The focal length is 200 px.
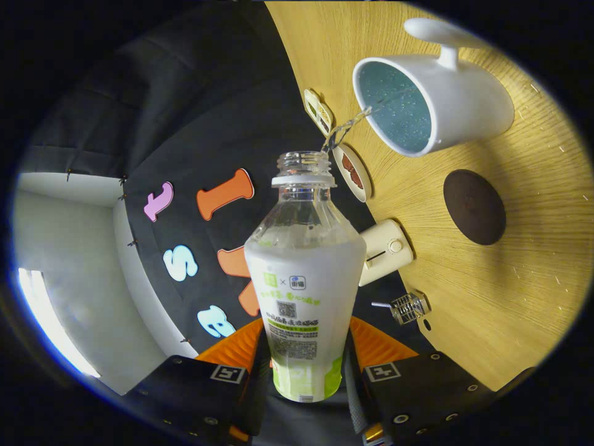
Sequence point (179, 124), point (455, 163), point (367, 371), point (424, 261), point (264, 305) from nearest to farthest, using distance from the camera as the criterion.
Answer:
point (367, 371)
point (264, 305)
point (455, 163)
point (424, 261)
point (179, 124)

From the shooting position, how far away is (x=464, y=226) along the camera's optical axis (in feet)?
0.648

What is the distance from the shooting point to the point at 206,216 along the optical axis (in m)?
0.851

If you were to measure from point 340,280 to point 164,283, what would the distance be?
4.036 ft

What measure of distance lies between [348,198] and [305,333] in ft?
2.256

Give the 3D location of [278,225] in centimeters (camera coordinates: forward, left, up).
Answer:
(8.9, 0.8, -0.1)

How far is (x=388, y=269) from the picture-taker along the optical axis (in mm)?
428

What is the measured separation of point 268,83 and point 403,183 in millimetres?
901

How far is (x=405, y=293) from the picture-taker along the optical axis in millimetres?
692

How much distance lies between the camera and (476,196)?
0.158 meters

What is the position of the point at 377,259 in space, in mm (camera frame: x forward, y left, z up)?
(433, -184, -96)

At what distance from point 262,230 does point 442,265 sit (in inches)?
14.69

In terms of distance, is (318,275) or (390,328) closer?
(318,275)

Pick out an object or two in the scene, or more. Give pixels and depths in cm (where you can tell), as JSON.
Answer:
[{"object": "bottle", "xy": [304, 272], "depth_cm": 7.8}, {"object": "table", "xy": [523, 279]}, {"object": "cup", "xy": [450, 106]}]

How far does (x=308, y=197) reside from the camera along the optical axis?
9.3cm

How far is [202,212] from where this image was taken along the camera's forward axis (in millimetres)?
856

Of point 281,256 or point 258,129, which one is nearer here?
point 281,256

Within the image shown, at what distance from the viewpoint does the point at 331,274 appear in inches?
3.15
